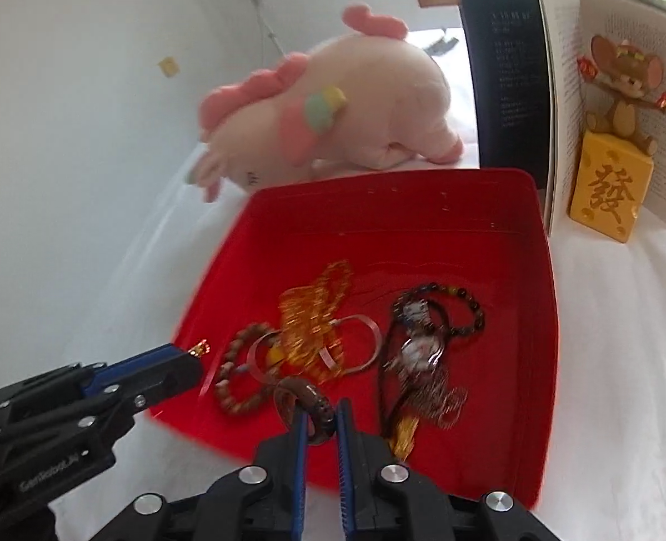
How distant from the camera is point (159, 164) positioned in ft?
3.974

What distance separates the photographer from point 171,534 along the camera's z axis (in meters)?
0.053

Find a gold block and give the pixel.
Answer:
(610, 188)

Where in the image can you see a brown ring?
(308, 396)

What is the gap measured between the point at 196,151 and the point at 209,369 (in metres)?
0.590

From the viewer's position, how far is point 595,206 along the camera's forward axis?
231 millimetres

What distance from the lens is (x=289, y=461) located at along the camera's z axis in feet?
0.264

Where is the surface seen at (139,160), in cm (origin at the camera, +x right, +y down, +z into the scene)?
(-73.2, -45.0, 111.8)

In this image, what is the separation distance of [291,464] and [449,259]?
0.229 meters

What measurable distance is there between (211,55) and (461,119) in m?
1.485

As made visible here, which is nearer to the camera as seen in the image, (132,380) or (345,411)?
(345,411)

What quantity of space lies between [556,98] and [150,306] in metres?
0.458

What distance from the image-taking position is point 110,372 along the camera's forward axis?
0.432ft

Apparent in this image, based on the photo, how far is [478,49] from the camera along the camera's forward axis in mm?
193

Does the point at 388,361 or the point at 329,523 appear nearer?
the point at 329,523

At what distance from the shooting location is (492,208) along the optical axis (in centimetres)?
25.5

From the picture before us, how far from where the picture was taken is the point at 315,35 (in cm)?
139.0

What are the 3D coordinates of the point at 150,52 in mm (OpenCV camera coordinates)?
(-737, -956, 1069)

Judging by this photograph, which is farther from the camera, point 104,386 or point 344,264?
point 344,264
